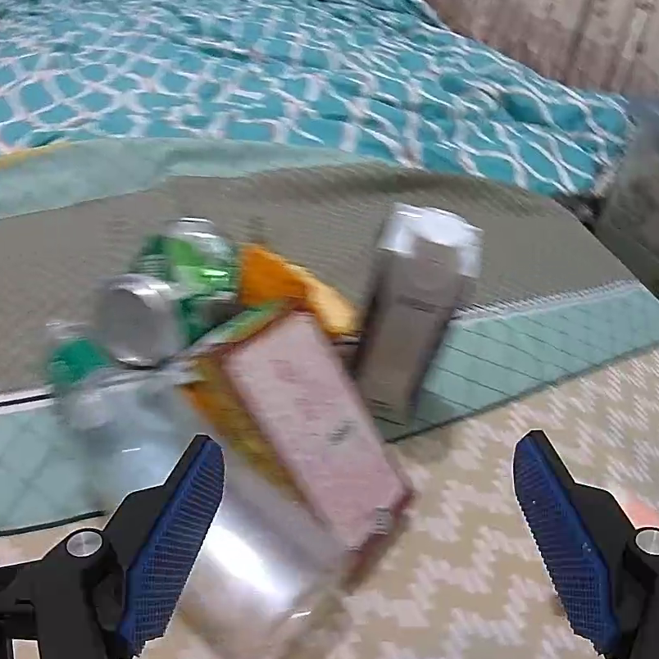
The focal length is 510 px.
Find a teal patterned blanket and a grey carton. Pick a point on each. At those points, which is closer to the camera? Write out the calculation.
Teal patterned blanket: at (221, 48), depth ≈ 94.0 cm
Grey carton: at (420, 311), depth ≈ 25.2 cm
Depths: 25.2 < 94.0
Answer: grey carton
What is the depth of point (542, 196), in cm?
65.8
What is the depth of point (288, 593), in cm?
17.0
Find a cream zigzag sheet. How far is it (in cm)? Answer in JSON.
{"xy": [547, 629], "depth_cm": 22.8}
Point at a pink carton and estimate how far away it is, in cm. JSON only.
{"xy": [317, 424], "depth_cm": 21.9}
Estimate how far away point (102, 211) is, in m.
0.41
